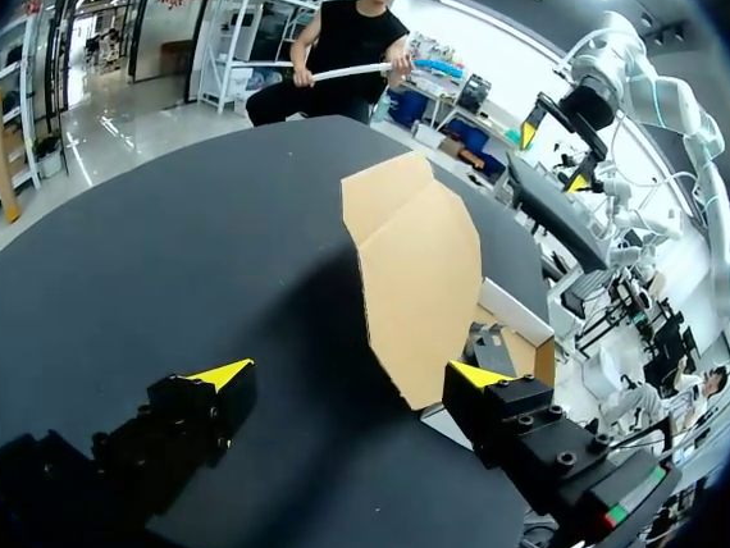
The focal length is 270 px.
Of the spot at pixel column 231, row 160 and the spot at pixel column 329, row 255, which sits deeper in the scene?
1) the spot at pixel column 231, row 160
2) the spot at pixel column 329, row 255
1) the spot at pixel column 231, row 160
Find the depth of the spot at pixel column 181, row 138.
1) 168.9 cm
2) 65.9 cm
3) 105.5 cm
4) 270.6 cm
1) 168.9 cm
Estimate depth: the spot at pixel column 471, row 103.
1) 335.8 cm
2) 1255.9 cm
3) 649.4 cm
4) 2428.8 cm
1) 335.8 cm
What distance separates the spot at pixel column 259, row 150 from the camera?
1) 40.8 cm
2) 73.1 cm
1) 40.8 cm
